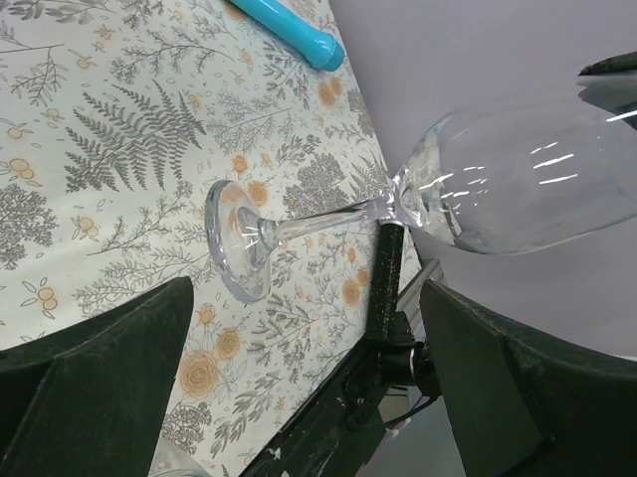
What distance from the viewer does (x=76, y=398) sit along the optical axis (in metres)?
0.077

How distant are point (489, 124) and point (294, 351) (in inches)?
14.12

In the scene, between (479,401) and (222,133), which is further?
(222,133)

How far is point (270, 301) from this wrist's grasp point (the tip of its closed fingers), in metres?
0.299

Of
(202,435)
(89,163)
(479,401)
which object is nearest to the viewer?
(479,401)

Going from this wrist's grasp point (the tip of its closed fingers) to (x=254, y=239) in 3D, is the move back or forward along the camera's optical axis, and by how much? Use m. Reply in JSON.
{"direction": "forward", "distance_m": 0.052}

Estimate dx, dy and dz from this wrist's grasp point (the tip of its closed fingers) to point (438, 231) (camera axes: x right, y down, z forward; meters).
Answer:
(0.058, -0.023, 0.023)

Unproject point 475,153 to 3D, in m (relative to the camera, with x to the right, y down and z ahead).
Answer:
(0.065, -0.035, 0.153)

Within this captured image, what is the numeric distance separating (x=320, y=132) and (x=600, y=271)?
1.663ft

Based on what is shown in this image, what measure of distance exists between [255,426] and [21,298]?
0.244 m

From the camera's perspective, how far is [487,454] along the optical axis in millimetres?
95

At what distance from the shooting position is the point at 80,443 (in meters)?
0.079

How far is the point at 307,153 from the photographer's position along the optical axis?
0.539m

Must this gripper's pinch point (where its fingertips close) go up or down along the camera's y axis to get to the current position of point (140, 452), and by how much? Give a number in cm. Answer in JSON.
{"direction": "down", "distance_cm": 4.0}

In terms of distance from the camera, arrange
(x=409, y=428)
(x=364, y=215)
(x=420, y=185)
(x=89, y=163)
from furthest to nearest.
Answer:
1. (x=409, y=428)
2. (x=89, y=163)
3. (x=364, y=215)
4. (x=420, y=185)

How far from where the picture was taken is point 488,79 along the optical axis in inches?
24.19

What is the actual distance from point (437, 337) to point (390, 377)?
45.4cm

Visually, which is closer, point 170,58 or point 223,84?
point 170,58

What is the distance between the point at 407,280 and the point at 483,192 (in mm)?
563

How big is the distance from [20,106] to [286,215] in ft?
0.920

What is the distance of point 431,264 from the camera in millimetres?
776

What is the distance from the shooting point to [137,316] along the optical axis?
104 millimetres

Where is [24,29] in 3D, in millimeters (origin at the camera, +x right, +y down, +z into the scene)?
(-222, -165, 300)

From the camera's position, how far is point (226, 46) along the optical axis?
46.0 centimetres

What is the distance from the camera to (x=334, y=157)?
589 millimetres

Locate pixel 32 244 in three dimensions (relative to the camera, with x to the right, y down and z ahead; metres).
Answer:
(-0.201, 0.002, 0.279)

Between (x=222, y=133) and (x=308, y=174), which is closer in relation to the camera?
(x=222, y=133)
